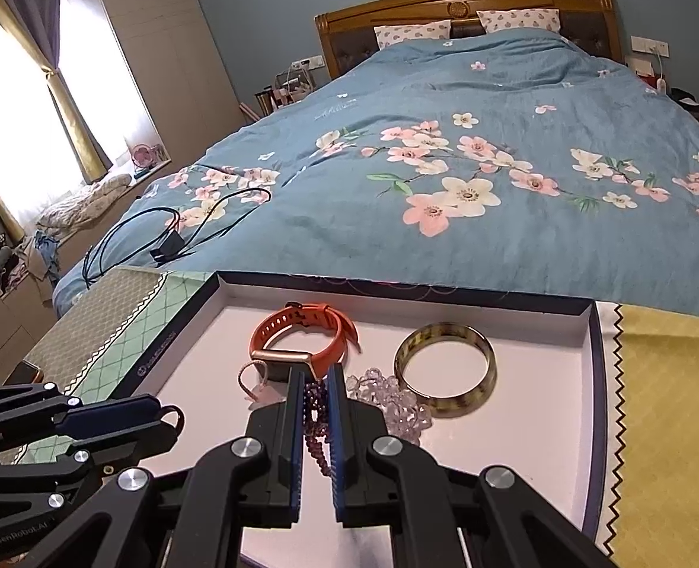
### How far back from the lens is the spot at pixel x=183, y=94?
217.5 cm.

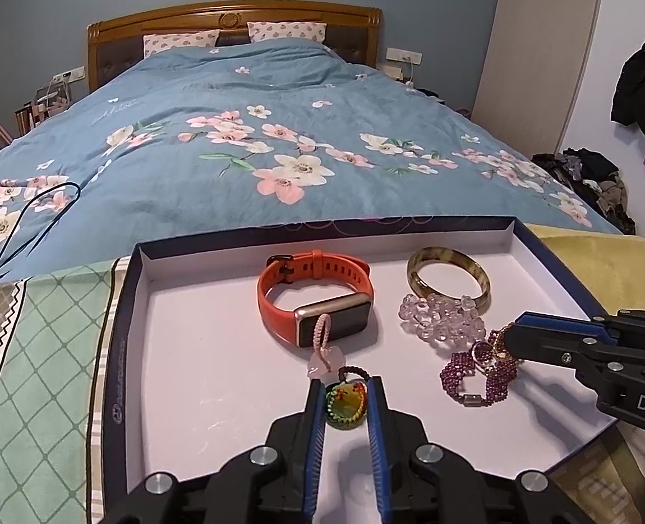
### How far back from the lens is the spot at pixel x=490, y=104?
212.9 cm.

